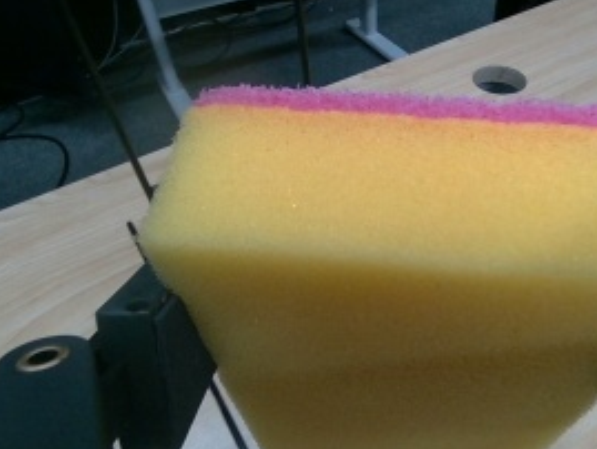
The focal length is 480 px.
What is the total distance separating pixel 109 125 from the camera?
156.9 centimetres

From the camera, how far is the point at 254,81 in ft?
5.574

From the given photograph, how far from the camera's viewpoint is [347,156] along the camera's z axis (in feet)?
0.183

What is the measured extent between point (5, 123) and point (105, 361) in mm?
1824

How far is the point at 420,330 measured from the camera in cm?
5.9

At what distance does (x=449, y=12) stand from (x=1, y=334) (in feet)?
6.777

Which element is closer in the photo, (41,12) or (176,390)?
(176,390)

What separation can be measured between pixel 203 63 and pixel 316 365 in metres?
1.863

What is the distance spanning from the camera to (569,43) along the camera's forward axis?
46.1 cm

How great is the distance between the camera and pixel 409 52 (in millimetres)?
1754

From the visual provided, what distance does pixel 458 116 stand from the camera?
0.189ft

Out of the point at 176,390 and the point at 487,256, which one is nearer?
the point at 487,256

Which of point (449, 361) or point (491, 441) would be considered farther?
point (491, 441)

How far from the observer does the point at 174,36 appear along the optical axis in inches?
76.74

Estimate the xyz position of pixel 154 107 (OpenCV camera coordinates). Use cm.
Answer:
(-45.9, -37.6, 161.4)

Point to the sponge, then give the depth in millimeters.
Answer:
[427, 292], 52 millimeters

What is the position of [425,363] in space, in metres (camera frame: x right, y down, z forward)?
(0.018, 0.020, 0.066)

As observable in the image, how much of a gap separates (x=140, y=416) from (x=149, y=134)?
60.60 inches
